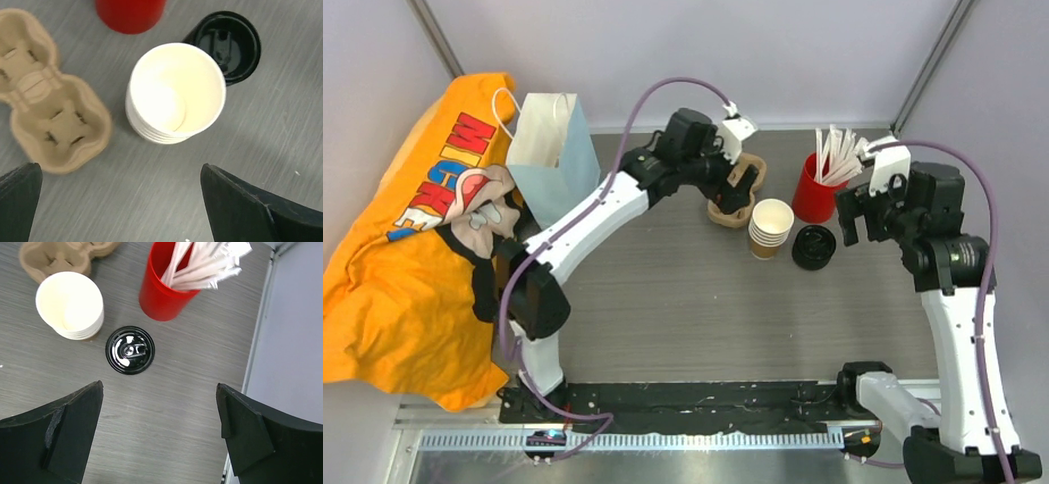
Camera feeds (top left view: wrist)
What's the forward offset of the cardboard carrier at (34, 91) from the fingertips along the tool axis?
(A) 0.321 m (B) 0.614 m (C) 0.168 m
C

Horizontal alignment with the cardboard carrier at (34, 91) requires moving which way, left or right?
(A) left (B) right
A

